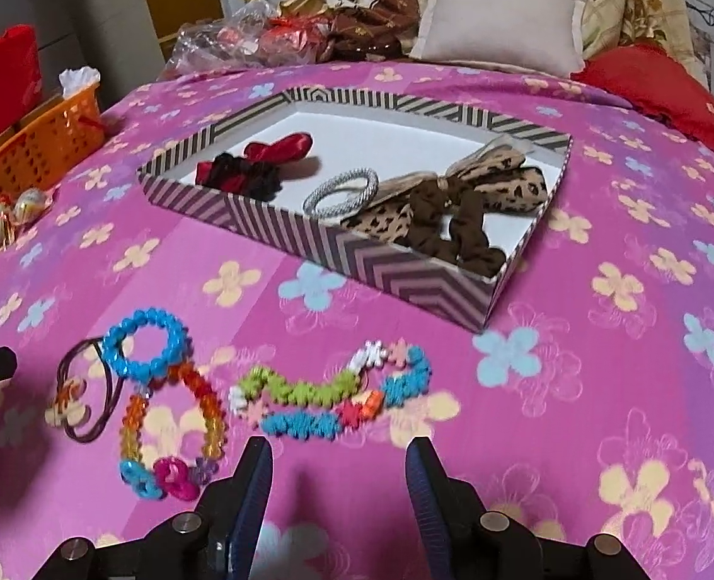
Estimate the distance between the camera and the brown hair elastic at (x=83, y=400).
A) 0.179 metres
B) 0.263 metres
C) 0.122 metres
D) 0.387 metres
A
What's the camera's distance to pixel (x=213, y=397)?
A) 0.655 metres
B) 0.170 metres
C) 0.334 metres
B
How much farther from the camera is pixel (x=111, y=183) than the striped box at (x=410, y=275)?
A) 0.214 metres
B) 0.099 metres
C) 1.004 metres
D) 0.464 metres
A
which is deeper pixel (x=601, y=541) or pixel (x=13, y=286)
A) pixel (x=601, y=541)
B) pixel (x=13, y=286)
B
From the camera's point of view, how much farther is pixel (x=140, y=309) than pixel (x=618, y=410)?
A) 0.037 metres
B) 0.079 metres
B
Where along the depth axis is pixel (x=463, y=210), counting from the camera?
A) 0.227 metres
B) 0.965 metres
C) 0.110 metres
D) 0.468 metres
A
